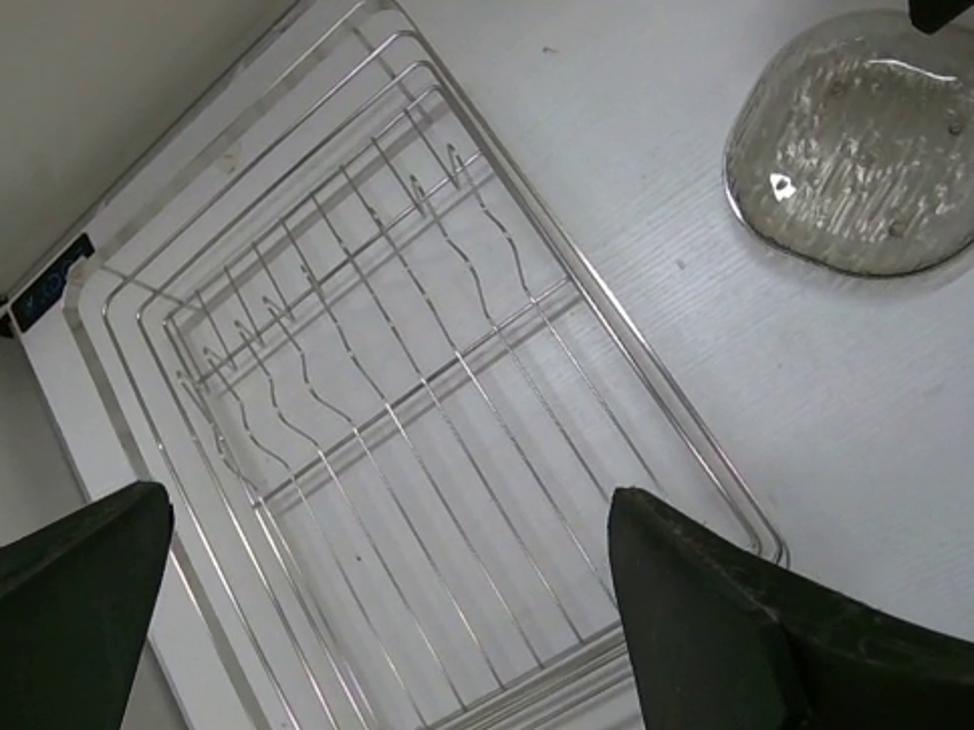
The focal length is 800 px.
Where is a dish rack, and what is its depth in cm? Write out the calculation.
Position in the image: (390, 392)
Endpoints: (191, 166), (565, 712)
Size in pixels = √((565 - 191)² + (712 - 166)²) = 662 px
Real size ≈ 50.5 cm
Depth = focal length × real size / size in pixels = 800 × 50.5 / 662 = 61.0 cm
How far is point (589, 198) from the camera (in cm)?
51.8
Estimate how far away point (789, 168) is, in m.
0.470
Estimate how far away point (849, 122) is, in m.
0.458
